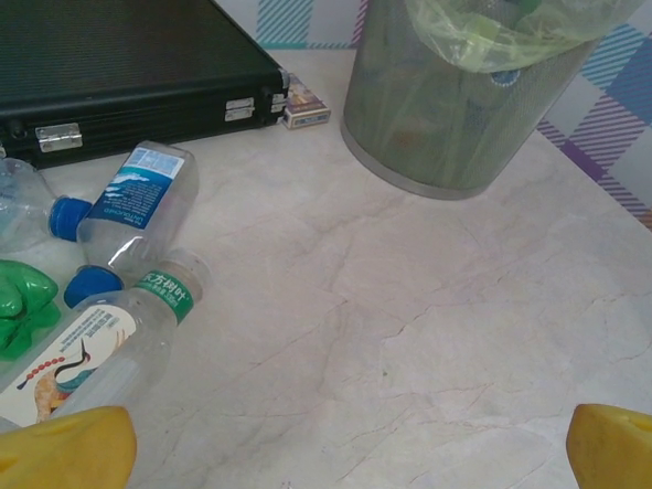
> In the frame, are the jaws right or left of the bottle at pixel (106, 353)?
right
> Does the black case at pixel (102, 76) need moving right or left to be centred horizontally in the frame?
right
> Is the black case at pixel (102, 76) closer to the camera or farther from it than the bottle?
farther
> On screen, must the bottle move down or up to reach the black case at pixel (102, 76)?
up
